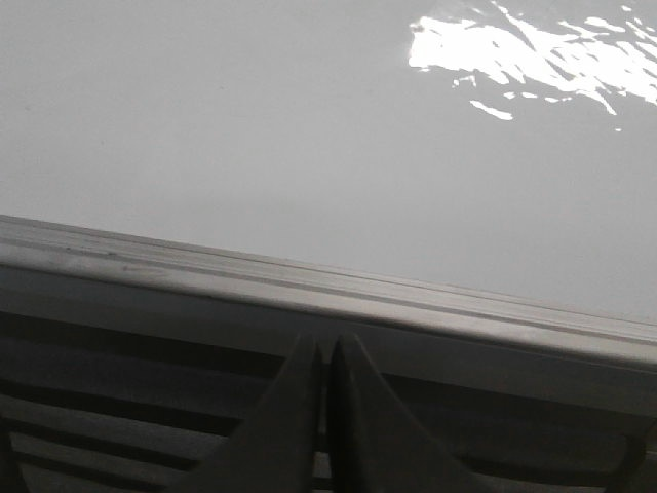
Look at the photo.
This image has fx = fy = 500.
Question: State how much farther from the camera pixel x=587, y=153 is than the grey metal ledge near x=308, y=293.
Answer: My estimate is 1.3 inches.

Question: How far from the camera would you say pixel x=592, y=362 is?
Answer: 8.0 inches.

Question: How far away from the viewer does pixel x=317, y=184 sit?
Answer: 8.5 inches from the camera.

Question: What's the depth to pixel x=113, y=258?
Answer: That's 7.7 inches.

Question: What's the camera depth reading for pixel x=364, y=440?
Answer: The camera is 2.9 inches from pixel x=364, y=440.

